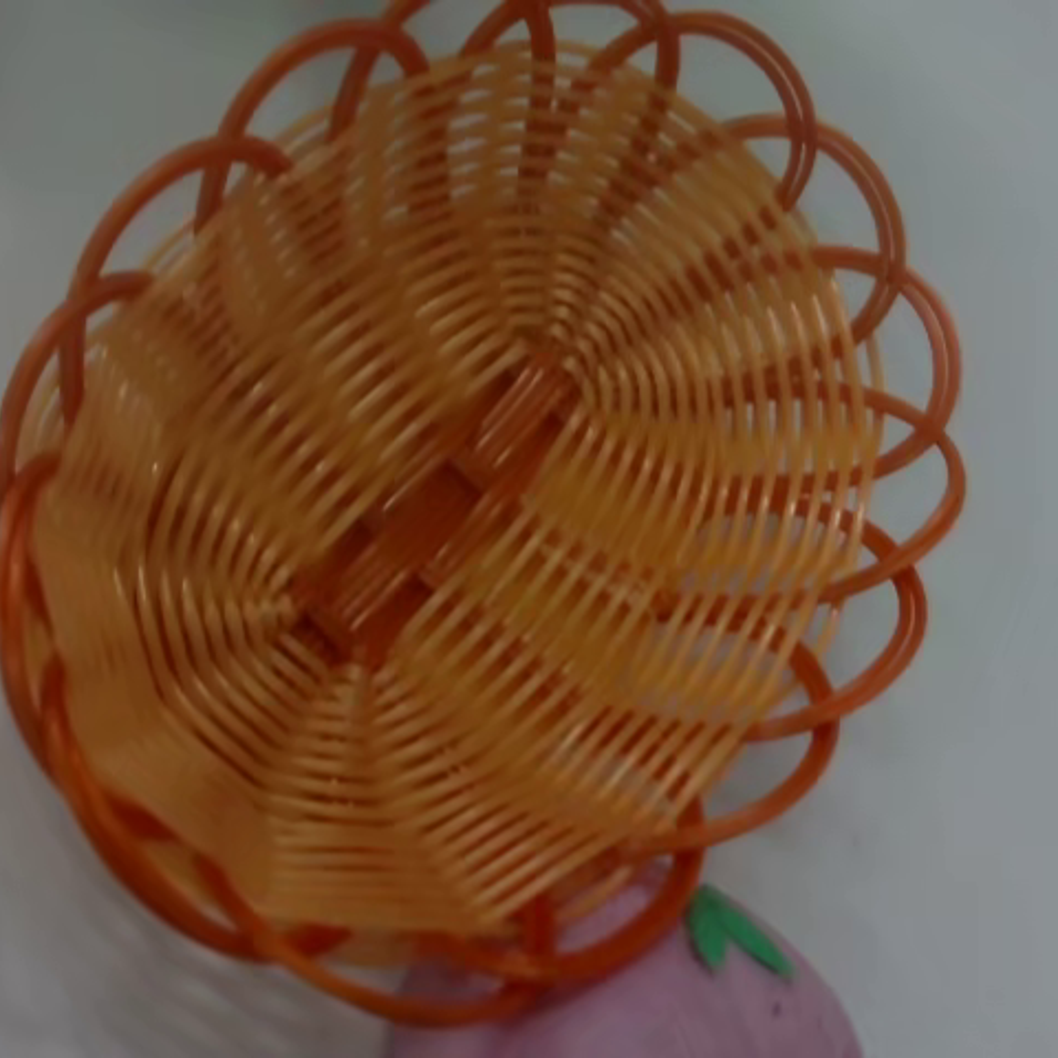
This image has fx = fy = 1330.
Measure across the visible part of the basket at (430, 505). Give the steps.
True size ≈ 12.4 cm
Edge pixels: (169, 157), (773, 817)
Size in the image = √((773 − 169)² + (817 − 157)²) = 895 px
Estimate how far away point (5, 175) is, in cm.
21.4
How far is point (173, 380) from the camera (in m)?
0.197
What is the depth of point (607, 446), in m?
0.242
